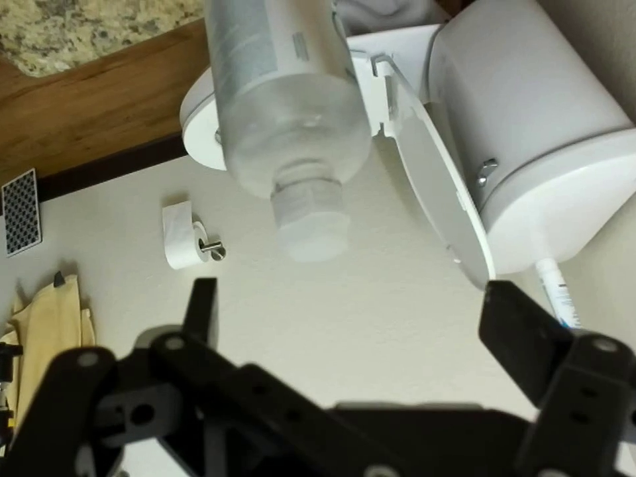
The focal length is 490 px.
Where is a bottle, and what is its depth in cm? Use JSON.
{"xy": [293, 120], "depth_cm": 17.6}
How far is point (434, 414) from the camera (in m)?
0.095
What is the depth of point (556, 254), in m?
0.943
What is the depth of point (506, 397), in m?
1.155
